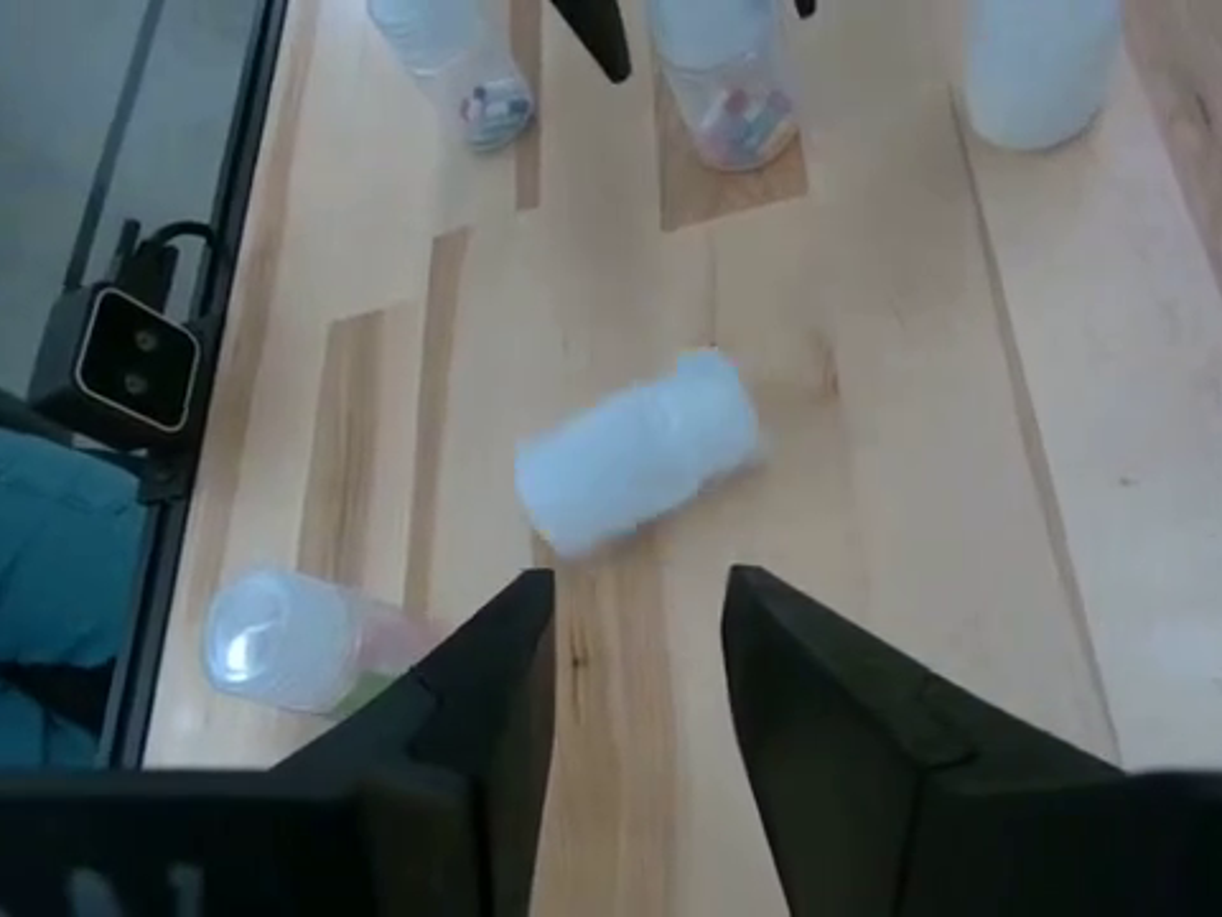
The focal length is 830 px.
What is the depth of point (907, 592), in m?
0.195
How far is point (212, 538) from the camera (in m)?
0.294
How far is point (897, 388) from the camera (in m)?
0.214
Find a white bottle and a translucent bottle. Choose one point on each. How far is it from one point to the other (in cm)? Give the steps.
White bottle: at (1045, 42), depth ~ 19.1 cm
Translucent bottle: at (716, 36), depth ~ 21.5 cm
Difference across the image ~ 7.4 cm
Depth difference = 21.5 - 19.1 = 2.4 cm
Straight-line distance = sqrt(difference across the image**2 + depth difference**2) = sqrt(7.4**2 + 2.4**2) = 7.8 cm
